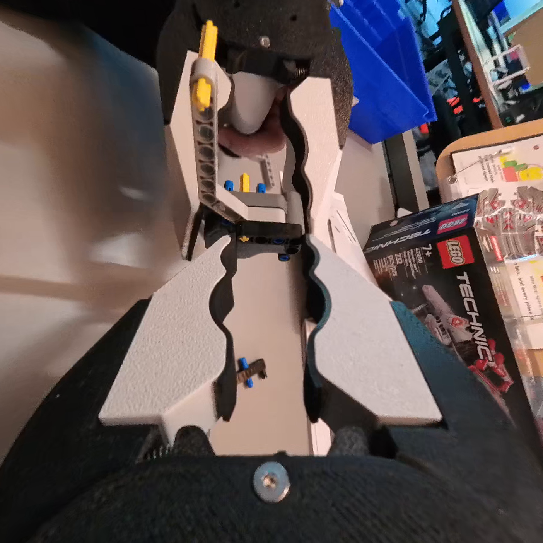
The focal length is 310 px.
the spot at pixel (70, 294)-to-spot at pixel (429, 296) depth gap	16 cm.
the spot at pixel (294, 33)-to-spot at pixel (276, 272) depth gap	15 cm.
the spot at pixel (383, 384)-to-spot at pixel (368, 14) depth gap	44 cm.
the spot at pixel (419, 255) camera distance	35 cm.
